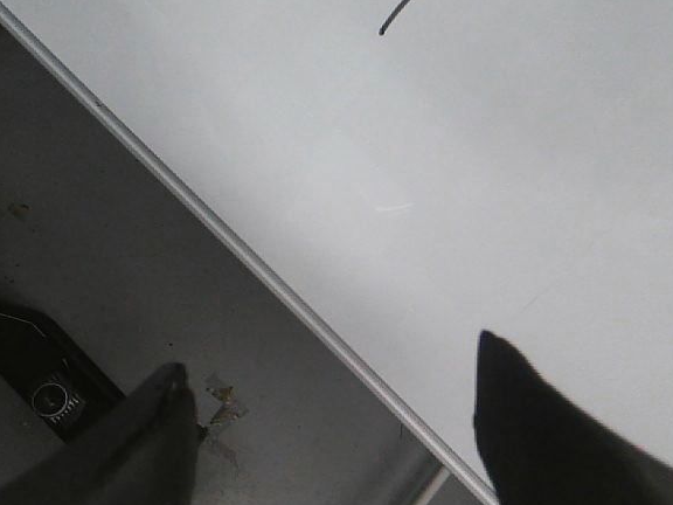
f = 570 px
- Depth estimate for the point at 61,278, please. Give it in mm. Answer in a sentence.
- The range from the camera to the point at 61,278 is 1094 mm.
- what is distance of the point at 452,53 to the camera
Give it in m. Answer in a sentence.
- Measured from the camera, the point at 452,53 is 0.335 m away.
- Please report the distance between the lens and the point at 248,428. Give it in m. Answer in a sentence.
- The z-distance from the camera to the point at 248,428 is 1.096 m.
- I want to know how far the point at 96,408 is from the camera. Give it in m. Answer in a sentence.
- Seen from the camera, the point at 96,408 lies at a depth of 0.933 m.
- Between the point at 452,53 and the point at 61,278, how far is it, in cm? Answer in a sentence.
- The actual distance between the point at 61,278 and the point at 452,53 is close to 97.6 cm.
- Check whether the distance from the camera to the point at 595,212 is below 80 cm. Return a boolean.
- True
